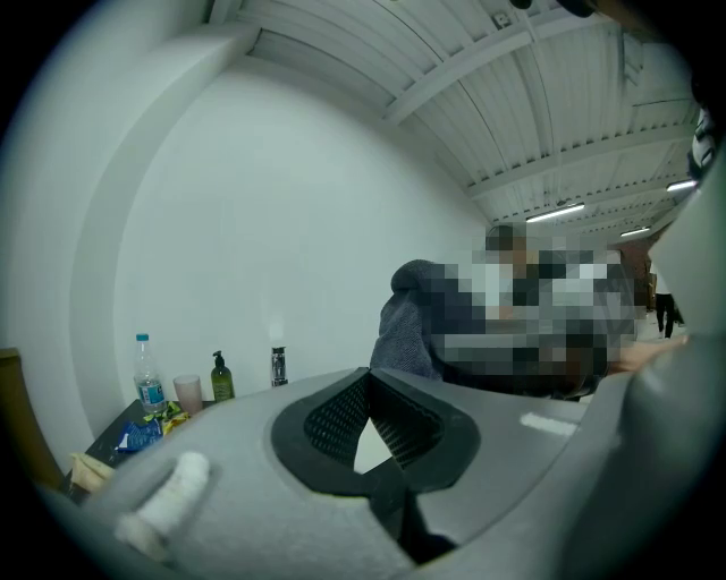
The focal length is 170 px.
Relative to the camera, the faucet at pixel <278, 366> sits at a depth of 450 mm.
For the spot at <252, 332> versus the spot at <346, 250>, closer to the camera is the spot at <252, 332>.
Comparing the spot at <332, 252> with the spot at <275, 283>, the object at greater depth is the spot at <332, 252>.
